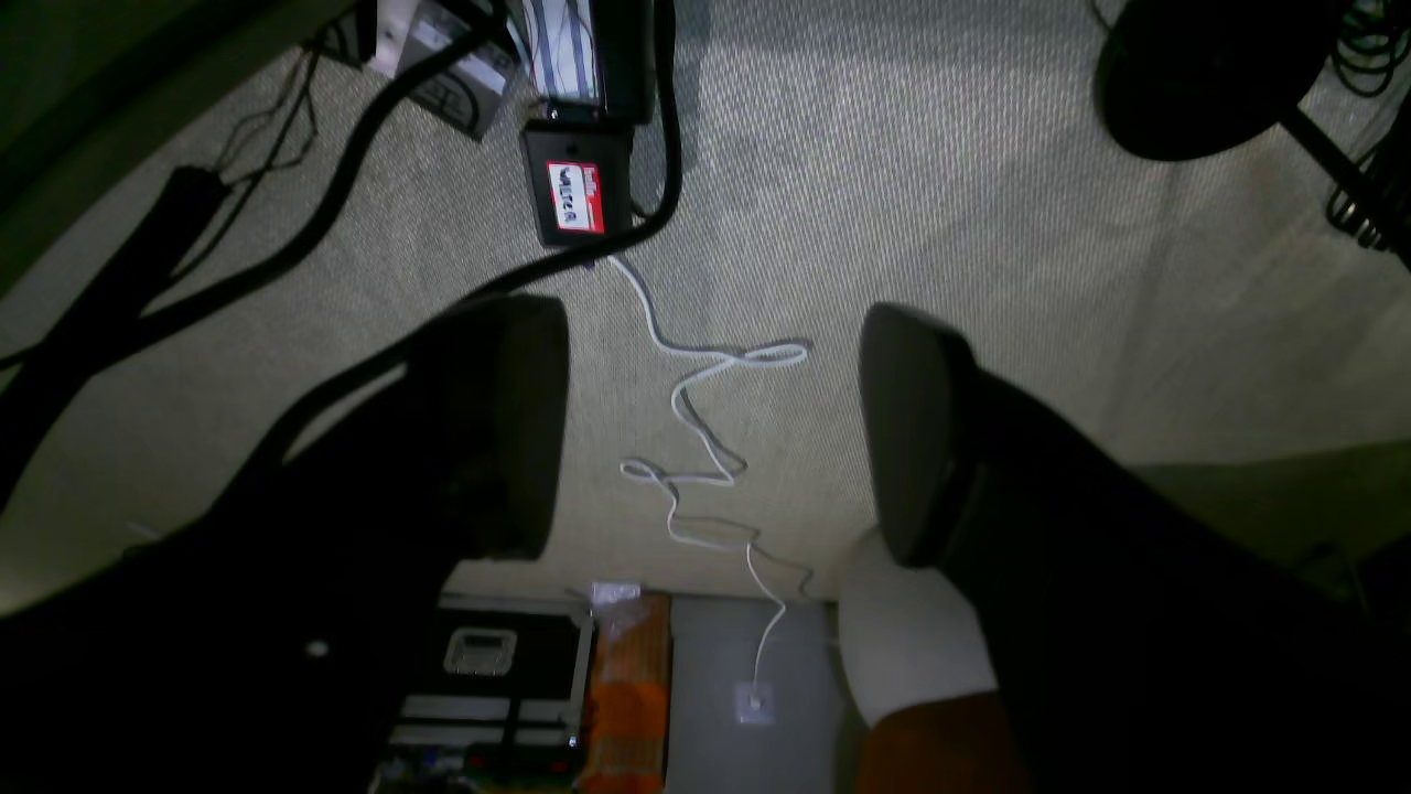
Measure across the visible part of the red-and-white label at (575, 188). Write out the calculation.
Real span ~ 6.7 cm
Endpoints: (572, 162), (580, 231)
Span in pixels = sqrt((580 - 572)**2 + (231 - 162)**2) = 69 px
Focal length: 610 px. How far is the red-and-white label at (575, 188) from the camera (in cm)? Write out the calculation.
Distance from the camera = focal length * real span / span in pixels = 610 * 6.7 / 69 = 59.2 cm
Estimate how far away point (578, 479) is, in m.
1.08
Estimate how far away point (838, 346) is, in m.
0.84
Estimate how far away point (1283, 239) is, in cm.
71.5
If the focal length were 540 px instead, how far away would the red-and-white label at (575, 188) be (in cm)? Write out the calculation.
Distance from the camera = focal length * real span / span in pixels = 540 * 6.7 / 69 = 52.4 cm
